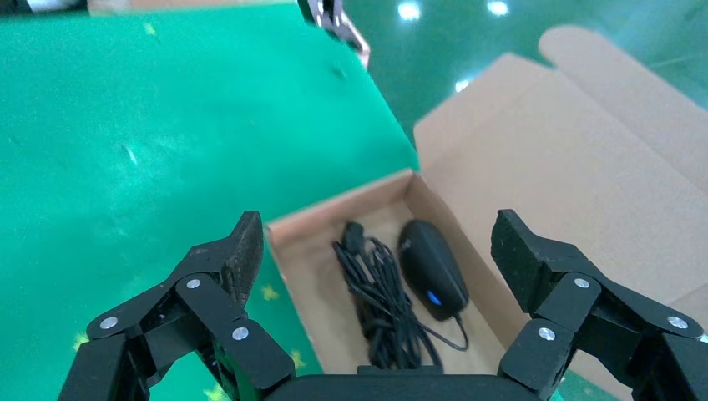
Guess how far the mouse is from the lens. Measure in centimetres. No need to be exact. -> about 35 cm
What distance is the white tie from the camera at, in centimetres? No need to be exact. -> The camera can't see the white tie from here.
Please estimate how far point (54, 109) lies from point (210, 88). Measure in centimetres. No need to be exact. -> about 18 cm
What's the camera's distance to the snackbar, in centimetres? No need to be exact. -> No snackbar in view, so I can't say.
